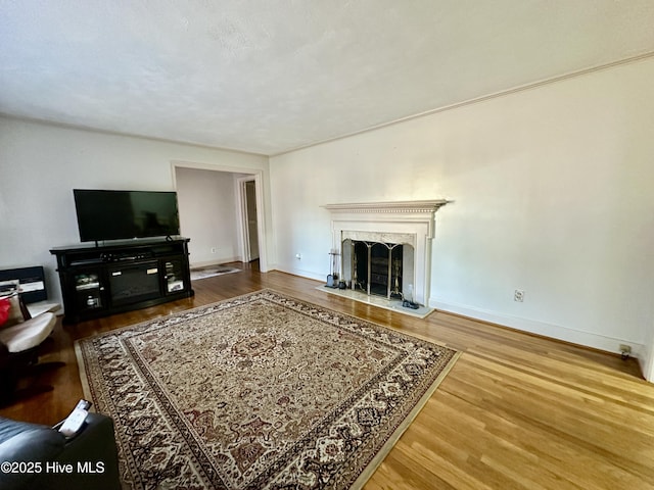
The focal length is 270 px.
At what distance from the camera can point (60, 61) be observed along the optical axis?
189 cm

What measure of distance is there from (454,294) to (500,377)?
1225 millimetres

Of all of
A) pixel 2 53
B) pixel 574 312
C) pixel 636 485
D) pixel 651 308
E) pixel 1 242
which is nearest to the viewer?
pixel 636 485

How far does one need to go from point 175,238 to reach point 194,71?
2.95 meters

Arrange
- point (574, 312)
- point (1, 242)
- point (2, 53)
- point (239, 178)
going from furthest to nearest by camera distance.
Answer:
point (239, 178) → point (1, 242) → point (574, 312) → point (2, 53)

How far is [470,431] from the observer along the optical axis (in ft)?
5.14

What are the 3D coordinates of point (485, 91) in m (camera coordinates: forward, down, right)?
(2.56, -1.48, 1.53)

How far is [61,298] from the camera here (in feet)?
11.1

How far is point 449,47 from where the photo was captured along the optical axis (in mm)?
1849

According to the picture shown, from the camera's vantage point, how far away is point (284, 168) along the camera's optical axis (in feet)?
16.8

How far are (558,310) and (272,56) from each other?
10.9ft

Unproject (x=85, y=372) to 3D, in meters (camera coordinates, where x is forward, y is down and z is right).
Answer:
(2.20, 1.05, -2.00)

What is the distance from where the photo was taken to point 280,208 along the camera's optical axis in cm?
537

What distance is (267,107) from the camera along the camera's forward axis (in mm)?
2861

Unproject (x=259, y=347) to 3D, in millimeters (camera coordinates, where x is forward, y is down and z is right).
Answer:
(2516, 973, -644)

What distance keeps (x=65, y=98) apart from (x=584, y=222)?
191 inches

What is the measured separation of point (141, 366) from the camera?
88.5 inches

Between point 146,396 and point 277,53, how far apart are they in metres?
2.61

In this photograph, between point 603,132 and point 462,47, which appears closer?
point 462,47

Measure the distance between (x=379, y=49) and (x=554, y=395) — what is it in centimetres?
270

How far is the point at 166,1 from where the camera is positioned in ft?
4.52

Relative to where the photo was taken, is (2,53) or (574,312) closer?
(2,53)

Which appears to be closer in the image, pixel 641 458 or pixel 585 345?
pixel 641 458
